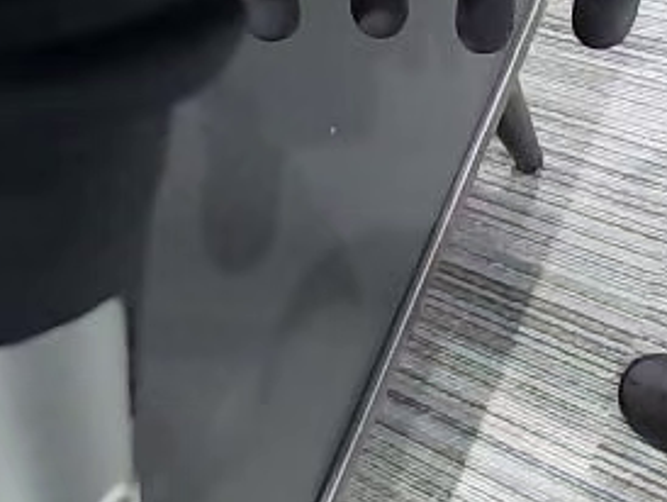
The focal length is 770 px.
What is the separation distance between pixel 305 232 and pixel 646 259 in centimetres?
36.7

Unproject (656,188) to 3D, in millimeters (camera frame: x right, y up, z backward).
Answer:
(246, 47, -556)

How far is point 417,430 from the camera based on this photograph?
1.945ft

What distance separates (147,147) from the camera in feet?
0.222

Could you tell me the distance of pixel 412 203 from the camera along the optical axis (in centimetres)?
34.1

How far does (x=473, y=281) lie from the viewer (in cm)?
60.0

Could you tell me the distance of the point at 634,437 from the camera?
0.526 m

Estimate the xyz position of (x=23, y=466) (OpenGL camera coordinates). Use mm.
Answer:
(-27, -19, -72)

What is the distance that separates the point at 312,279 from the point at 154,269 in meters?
0.085

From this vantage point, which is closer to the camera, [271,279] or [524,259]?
[271,279]

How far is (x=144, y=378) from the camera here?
0.749 ft

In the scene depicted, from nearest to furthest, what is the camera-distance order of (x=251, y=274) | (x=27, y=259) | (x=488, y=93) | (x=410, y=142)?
1. (x=27, y=259)
2. (x=251, y=274)
3. (x=410, y=142)
4. (x=488, y=93)

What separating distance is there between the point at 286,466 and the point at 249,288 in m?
0.103

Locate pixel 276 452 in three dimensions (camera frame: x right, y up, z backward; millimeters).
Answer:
(-22, -80, -314)

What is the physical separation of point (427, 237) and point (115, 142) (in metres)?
0.314

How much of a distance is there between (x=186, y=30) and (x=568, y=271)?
54.2 centimetres

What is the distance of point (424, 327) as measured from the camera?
23.96 inches

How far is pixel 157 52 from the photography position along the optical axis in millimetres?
63

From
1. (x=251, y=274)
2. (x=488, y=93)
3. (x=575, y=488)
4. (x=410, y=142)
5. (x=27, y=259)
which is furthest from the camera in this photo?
(x=575, y=488)

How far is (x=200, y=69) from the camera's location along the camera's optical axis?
6.7 centimetres

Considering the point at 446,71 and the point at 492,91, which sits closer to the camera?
the point at 446,71

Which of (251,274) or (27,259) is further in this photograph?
(251,274)

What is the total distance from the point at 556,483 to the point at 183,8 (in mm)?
541
